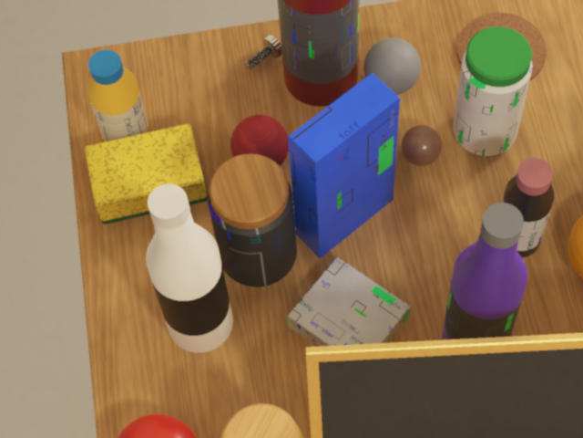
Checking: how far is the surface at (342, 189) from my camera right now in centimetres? 107.3 centimeters
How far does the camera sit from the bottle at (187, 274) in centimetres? 98.3 centimeters
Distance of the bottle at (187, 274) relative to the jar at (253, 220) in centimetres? 8.2 centimeters
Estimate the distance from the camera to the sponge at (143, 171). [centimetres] 116.0 centimeters
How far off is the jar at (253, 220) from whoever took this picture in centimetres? 102.9 centimeters
